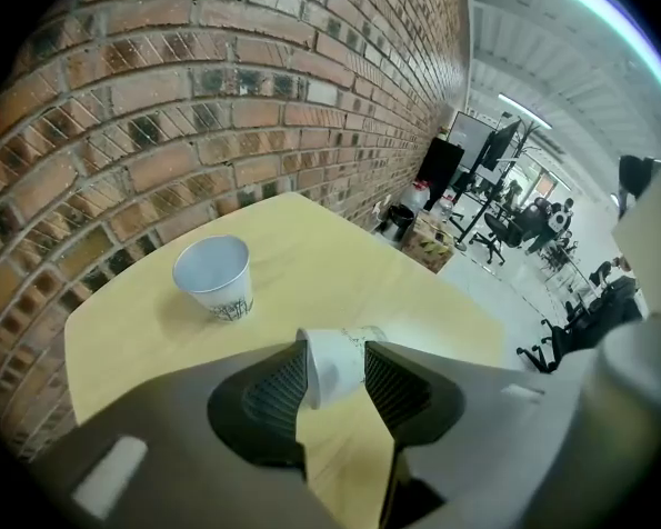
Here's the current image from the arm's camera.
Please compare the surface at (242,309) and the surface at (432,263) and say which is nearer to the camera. The surface at (242,309) is nearer the lens.
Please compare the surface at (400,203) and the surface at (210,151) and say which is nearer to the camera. The surface at (210,151) is nearer the lens.
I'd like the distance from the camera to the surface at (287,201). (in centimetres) It's roughly 39.7 cm from the lens.
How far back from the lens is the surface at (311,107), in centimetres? It's 31.7 cm away.
